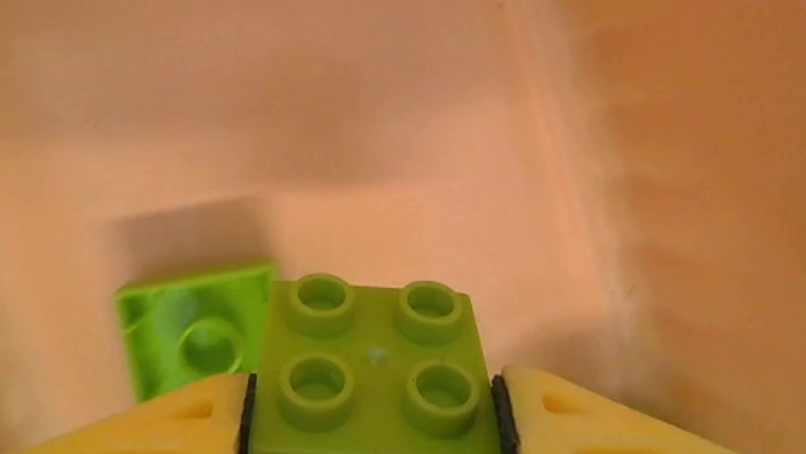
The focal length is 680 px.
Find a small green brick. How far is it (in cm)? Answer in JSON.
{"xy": [373, 430], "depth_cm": 7.6}
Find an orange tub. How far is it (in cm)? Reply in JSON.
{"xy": [491, 21], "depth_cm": 14.3}
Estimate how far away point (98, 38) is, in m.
0.137
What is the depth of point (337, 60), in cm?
14.2
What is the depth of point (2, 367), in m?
0.140
